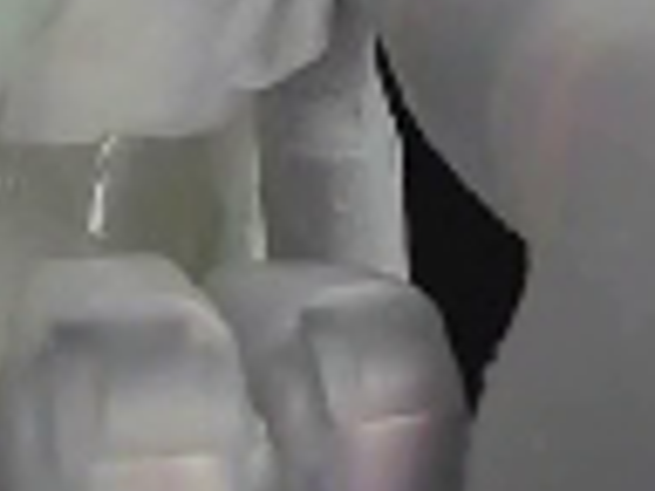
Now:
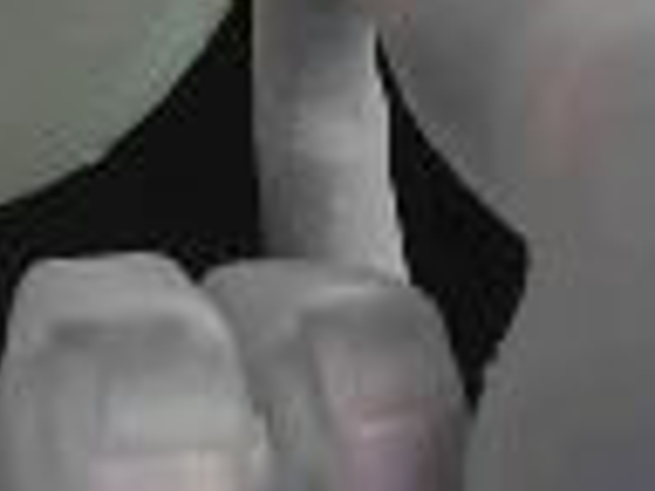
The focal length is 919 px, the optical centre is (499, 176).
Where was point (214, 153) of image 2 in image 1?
hidden
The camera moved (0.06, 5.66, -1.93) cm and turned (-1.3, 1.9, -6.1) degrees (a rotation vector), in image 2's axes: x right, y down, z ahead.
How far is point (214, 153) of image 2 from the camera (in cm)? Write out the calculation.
In image 1: hidden, so can't triangulate
Estimated depth ≈ 64.1 cm
